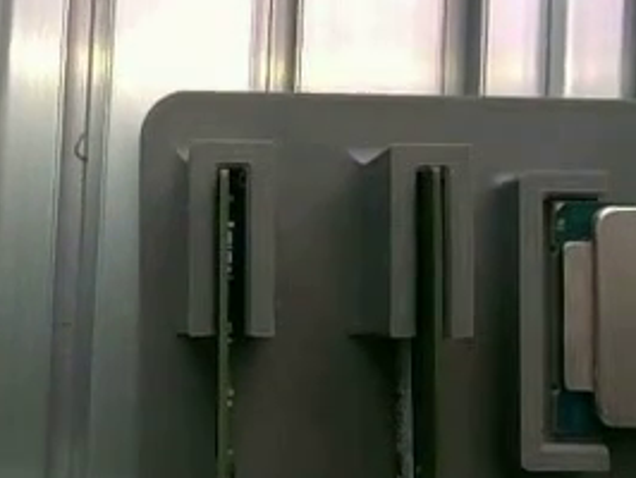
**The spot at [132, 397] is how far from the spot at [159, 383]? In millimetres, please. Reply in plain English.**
It comes to 7 mm.

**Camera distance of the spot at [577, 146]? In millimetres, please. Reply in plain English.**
Somewhere near 205 mm.

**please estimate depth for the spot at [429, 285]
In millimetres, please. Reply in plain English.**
About 172 mm.

